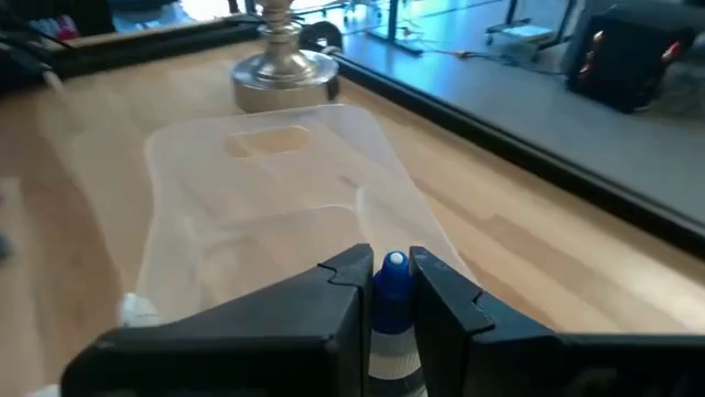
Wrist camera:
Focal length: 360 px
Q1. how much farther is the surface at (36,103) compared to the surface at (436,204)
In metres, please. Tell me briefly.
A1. About 0.13 m further away.

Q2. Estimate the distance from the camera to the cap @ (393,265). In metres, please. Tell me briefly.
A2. Looks like 0.09 m.

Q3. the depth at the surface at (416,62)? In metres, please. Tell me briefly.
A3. 2.93 m.

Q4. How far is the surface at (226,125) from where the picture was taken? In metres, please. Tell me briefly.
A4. About 0.38 m.

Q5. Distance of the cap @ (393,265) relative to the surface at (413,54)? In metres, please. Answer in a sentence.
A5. I'd say 3.26 m.

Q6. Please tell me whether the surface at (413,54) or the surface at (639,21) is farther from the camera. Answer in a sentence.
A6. It's the surface at (413,54).

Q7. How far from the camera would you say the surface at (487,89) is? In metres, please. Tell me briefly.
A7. About 2.55 m from the camera.

